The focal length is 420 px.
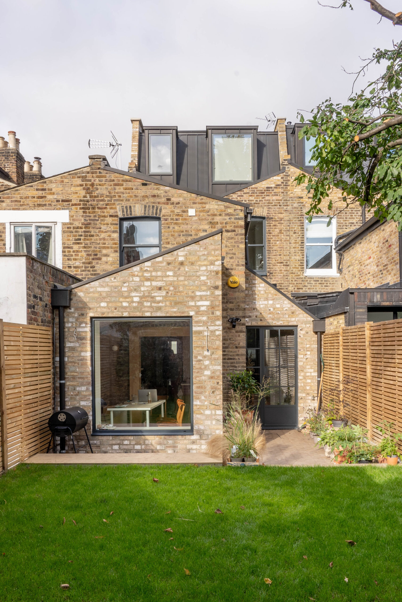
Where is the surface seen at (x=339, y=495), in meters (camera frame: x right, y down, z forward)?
(1.68, 2.35, 5.12)

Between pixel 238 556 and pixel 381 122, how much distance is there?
6.51 meters

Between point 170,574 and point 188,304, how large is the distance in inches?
189

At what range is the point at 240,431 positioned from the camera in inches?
264

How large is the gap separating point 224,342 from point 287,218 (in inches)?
238

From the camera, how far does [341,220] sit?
564 inches

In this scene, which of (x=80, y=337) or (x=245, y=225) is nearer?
(x=80, y=337)

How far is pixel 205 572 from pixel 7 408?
3757 mm

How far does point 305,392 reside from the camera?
35.0 feet

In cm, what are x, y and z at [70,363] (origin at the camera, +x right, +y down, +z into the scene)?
(-239, 114, 776)

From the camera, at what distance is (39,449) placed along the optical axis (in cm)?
705

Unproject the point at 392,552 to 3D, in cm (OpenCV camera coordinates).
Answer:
(171, 225, 378)

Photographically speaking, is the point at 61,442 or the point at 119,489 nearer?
the point at 119,489

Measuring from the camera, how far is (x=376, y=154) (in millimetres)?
6727

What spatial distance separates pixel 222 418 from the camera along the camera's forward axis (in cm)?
763

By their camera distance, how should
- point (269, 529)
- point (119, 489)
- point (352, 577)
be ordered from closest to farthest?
point (352, 577)
point (269, 529)
point (119, 489)

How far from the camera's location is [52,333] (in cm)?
771

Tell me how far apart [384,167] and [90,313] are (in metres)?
5.36

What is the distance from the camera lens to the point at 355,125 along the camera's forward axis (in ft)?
20.8

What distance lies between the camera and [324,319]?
11.0 metres

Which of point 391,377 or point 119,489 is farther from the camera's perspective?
point 391,377

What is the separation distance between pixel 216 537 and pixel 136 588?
102cm

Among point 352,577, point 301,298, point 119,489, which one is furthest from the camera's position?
point 301,298
